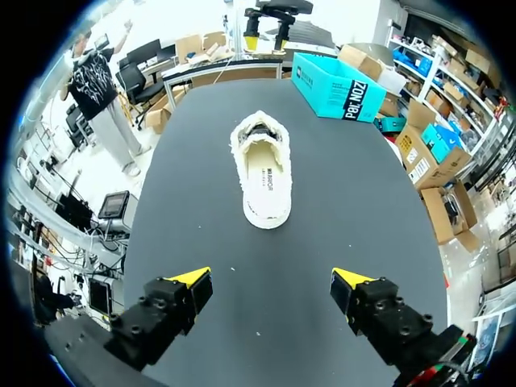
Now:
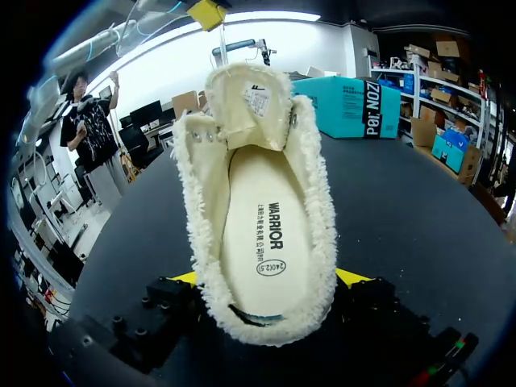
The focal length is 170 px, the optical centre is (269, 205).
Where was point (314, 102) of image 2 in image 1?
[310, 83]
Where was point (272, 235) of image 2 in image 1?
[268, 184]
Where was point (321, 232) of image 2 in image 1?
[282, 185]
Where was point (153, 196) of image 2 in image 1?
[188, 149]
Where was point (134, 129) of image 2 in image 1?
[130, 68]
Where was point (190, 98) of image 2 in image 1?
[194, 41]
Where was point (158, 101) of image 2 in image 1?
[157, 40]
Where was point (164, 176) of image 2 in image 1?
[191, 133]
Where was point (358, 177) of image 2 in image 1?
[319, 154]
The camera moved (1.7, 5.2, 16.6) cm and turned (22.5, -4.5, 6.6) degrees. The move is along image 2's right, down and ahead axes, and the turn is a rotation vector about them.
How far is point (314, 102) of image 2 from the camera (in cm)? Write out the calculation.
Same point in image 1: (310, 83)
Lens distortion: too large to triangulate
Estimated depth ≈ 36.6 cm
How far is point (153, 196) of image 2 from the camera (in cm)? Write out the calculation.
Same point in image 1: (188, 149)
Lens distortion: too large to triangulate
Estimated depth ≈ 23.1 cm
